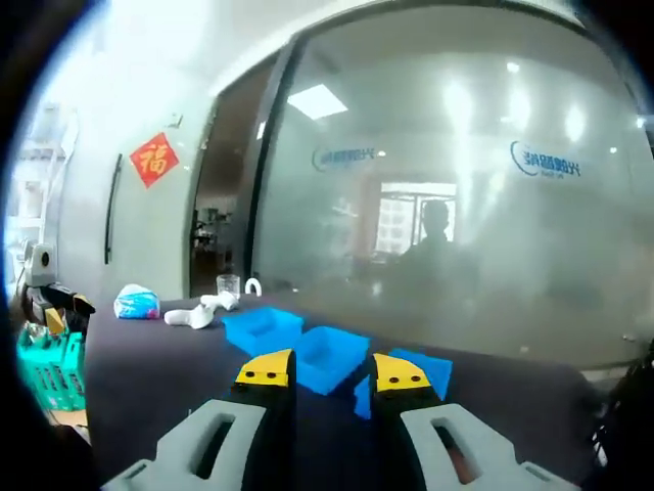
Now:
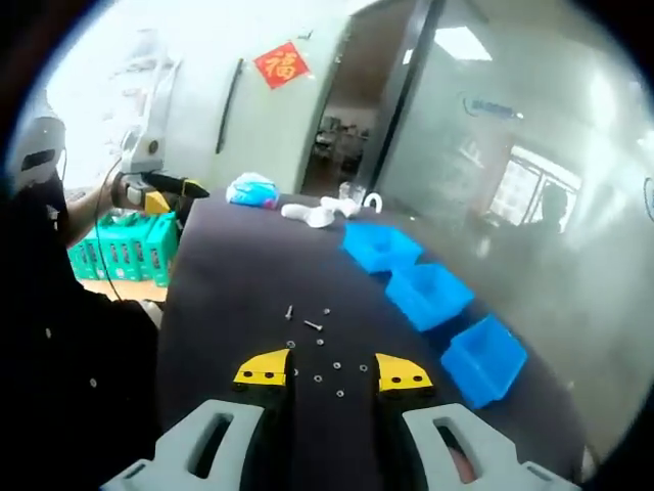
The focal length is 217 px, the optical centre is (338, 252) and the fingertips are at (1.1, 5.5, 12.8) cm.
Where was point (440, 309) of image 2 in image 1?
[340, 366]
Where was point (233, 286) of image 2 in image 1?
[137, 402]
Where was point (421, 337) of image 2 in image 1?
[328, 398]
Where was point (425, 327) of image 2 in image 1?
[329, 390]
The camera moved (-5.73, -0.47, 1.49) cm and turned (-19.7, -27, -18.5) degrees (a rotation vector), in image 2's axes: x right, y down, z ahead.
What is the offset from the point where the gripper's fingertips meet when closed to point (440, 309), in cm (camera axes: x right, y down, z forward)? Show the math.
In image 1: (340, 366)
Lens distortion: too large to triangulate
Depth by eye ≈ 31.4 cm
Right of the camera ≈ 16.6 cm
Down from the camera ≈ 9.2 cm
Offset = (right, down, depth) - fingertips = (16.6, 9.2, 31.4) - (1.1, 5.5, 12.8) = (15.5, 3.7, 18.6) cm
Would the fingertips close on that exact spot? no
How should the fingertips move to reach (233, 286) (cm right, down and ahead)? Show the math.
In image 1: (137, 402)
Lens distortion: too large to triangulate
Depth by eye ≈ 29.1 cm
Right of the camera ≈ -15.4 cm
Down from the camera ≈ 5.1 cm
Offset = (right, down, depth) - fingertips = (-15.4, 5.1, 29.1) - (1.1, 5.5, 12.8) = (-16.5, -0.4, 16.3) cm
Would the fingertips close on that exact spot? no
